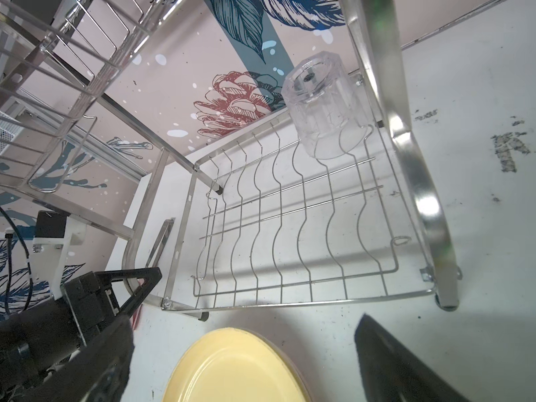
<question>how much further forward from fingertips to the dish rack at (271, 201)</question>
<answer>~27.8cm</answer>
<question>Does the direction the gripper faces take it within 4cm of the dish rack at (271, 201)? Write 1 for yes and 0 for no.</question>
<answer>0</answer>
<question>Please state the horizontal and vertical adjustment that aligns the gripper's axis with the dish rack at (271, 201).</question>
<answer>Right by 4.9cm; down by 9.1cm</answer>
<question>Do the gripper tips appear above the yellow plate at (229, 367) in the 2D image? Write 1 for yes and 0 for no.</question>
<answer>1</answer>
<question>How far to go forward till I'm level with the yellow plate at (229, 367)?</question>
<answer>~9.3cm</answer>
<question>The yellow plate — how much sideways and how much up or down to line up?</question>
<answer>Left by 1.6cm; down by 20.2cm</answer>
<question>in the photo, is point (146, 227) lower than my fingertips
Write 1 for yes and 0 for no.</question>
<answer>0</answer>
